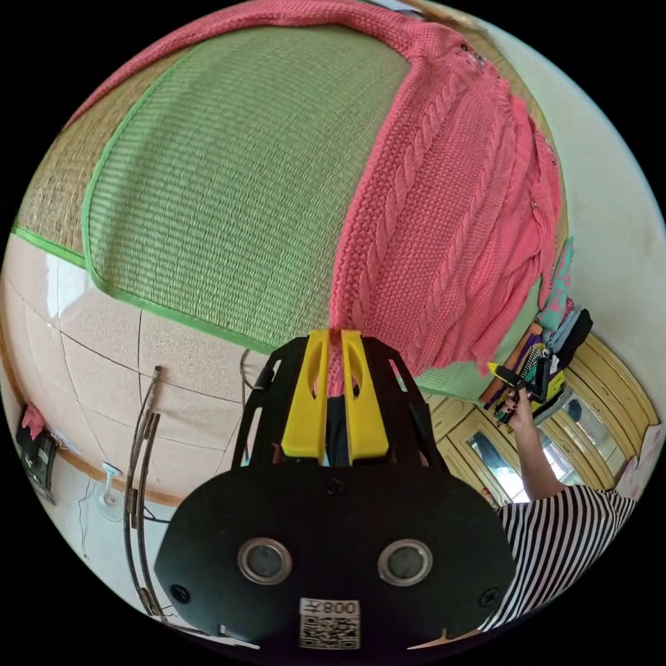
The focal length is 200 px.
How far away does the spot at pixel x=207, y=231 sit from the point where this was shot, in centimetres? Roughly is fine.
About 14cm
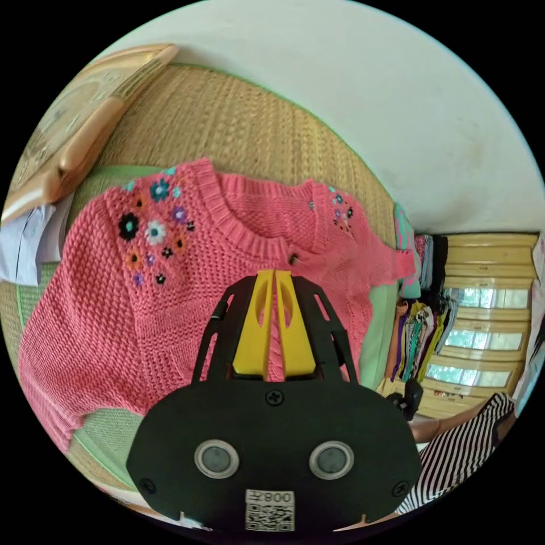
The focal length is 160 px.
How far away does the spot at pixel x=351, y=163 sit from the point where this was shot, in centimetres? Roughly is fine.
About 37cm
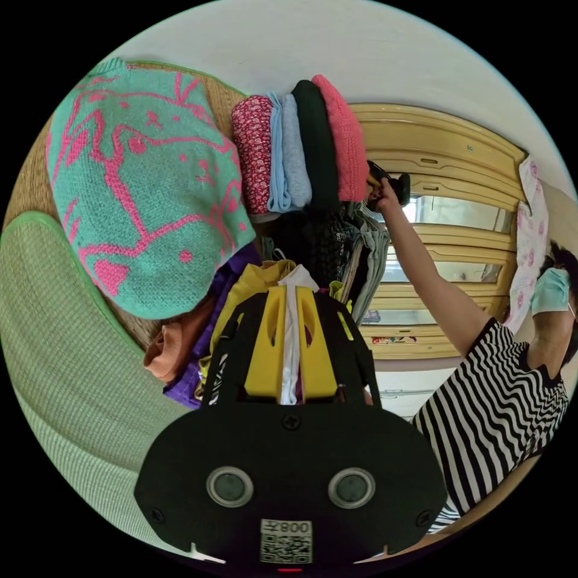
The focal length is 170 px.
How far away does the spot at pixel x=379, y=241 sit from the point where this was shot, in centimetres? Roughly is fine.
About 54cm
